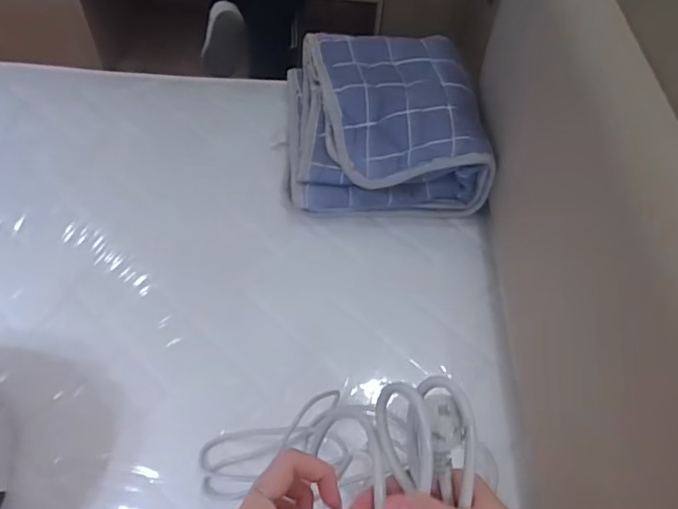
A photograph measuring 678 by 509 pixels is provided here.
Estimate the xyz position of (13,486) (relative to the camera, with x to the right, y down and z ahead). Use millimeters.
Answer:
(-455, 325, 768)

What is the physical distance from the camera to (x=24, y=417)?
2.602 ft

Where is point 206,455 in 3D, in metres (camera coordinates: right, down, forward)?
(-0.193, 0.294, 0.786)

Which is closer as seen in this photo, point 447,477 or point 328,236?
point 447,477

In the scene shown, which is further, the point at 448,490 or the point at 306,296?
the point at 306,296

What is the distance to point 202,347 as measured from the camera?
91.5 cm

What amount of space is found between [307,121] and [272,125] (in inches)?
4.56

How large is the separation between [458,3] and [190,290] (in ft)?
4.482

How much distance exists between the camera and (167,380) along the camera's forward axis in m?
0.867

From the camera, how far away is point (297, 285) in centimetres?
99.2

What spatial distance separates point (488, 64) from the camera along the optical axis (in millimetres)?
1079

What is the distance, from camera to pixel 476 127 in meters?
1.047

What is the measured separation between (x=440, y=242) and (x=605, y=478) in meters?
0.584

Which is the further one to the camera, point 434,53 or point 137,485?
point 434,53

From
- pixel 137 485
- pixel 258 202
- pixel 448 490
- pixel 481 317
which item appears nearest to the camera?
pixel 448 490

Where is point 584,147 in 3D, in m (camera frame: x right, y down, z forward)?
(0.316, -0.138, 0.669)

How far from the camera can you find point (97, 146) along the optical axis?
4.044 feet

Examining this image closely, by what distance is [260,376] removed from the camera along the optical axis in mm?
893

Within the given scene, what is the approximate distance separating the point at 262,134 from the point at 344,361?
0.569 meters

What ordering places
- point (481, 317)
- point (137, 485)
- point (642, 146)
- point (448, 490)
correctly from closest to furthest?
1. point (448, 490)
2. point (642, 146)
3. point (137, 485)
4. point (481, 317)

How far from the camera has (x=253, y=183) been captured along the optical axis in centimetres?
111.5

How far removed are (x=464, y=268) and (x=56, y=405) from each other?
0.723 m

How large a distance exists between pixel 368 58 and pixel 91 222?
66.8 cm
